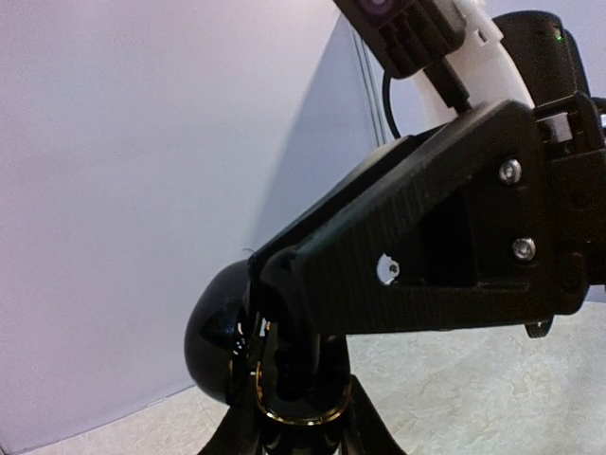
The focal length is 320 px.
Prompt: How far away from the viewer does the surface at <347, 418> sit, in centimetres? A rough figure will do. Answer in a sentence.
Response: The depth is 7cm.

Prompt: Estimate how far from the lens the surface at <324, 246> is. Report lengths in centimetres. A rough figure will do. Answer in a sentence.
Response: The depth is 6cm.

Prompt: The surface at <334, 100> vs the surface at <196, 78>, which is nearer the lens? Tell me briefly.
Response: Going with the surface at <196, 78>.

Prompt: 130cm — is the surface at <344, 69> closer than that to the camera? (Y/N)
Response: Y

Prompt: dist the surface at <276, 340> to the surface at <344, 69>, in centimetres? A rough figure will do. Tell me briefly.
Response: Looks like 95cm.

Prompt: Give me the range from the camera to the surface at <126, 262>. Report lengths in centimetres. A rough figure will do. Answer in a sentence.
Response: It's about 54cm away.

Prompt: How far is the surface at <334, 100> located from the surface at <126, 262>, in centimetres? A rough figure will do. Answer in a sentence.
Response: My estimate is 67cm.

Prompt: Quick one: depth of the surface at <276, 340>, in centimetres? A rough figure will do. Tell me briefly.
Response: Somewhere near 7cm.

